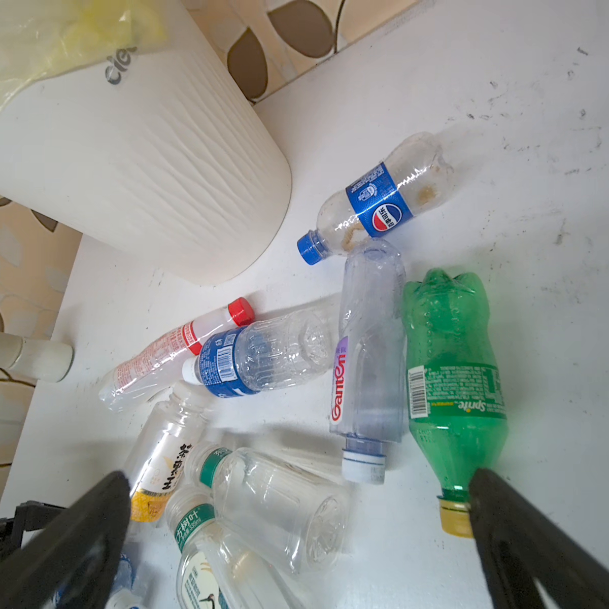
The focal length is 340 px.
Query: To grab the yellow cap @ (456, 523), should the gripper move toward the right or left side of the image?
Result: right
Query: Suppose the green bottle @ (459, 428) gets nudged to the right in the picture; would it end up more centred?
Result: no
